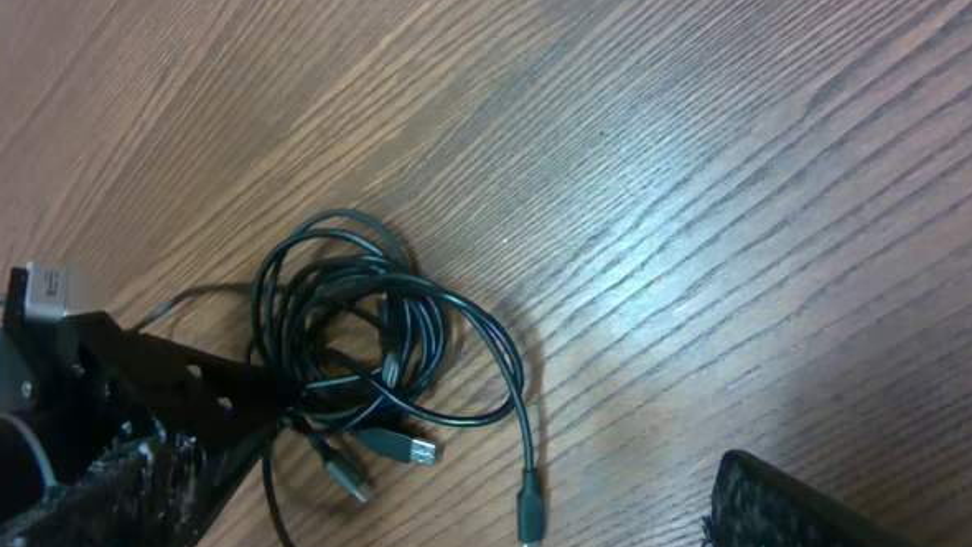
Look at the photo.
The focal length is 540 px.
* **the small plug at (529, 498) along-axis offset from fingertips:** 10.9cm
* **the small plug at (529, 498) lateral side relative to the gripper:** right
